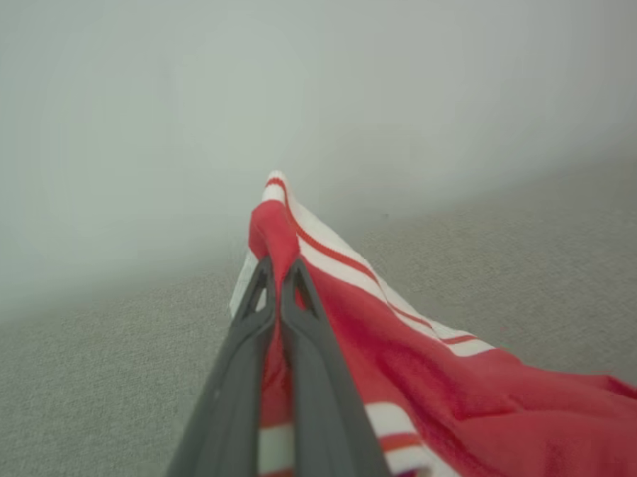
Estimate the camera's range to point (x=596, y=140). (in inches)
approximately 21.3 in
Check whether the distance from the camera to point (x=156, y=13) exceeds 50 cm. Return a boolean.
false
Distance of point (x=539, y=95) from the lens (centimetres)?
approximately 46.3 cm
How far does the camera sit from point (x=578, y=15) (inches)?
approximately 16.6 in
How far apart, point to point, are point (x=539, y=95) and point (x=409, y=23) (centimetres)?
approximately 21.4 cm
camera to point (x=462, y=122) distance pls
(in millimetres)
approximately 446 mm
